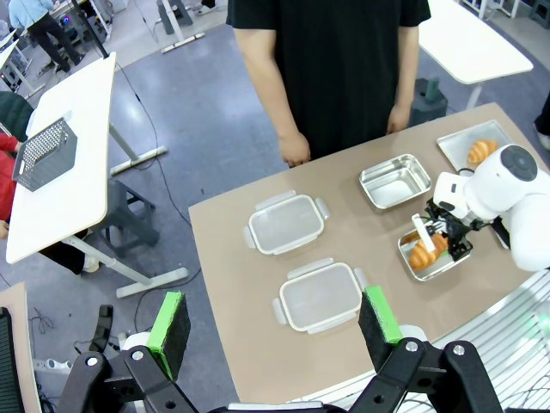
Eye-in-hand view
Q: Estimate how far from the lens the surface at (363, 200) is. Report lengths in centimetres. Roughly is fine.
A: about 84 centimetres
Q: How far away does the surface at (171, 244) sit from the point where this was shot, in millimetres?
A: about 1867 millimetres
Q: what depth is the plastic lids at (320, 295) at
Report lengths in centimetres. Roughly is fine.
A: about 74 centimetres
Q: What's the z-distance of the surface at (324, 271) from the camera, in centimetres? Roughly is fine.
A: about 76 centimetres
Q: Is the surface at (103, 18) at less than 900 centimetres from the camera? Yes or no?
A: yes
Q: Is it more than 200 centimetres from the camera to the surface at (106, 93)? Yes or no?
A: no
